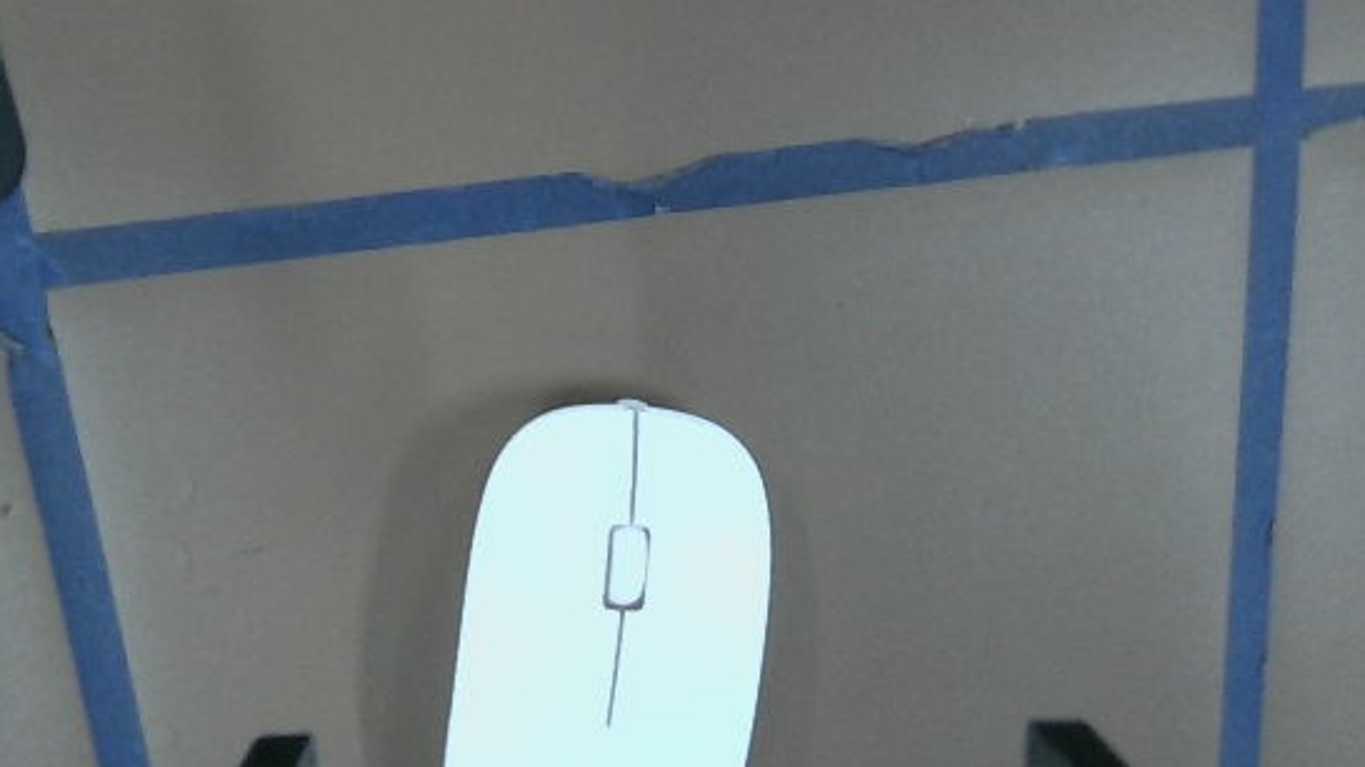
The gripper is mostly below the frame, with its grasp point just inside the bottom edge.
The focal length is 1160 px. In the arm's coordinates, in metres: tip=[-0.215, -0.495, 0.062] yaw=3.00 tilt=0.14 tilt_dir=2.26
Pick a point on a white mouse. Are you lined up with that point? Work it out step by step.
White mouse: at (613, 610)
Going straight down, the gripper lands at: (611, 591)
Offset right in the picture ≈ -0.001 m
Offset up in the picture ≈ -0.003 m
Picture right, in the arm's axes = (cos(yaw), sin(yaw)) = (cos(3.00), sin(3.00)) = (-0.990, 0.141)
Picture up, in the arm's axes = (-sin(yaw), cos(yaw)) = (-0.141, -0.990)
Move = offset right × picture right + offset up × picture up = -0.001 × (-0.990, 0.141) + (-0.003) × (-0.141, -0.990) = (0.001, 0.003) m
Target = tip + move = (-0.215, -0.495) + (0.001, 0.003) = (-0.214, -0.492) m
Distance to move = √(0.001² + 0.003²) = 0.003 m
Lined up (within 0.02 m)? 0.003 < 0.02, so yes
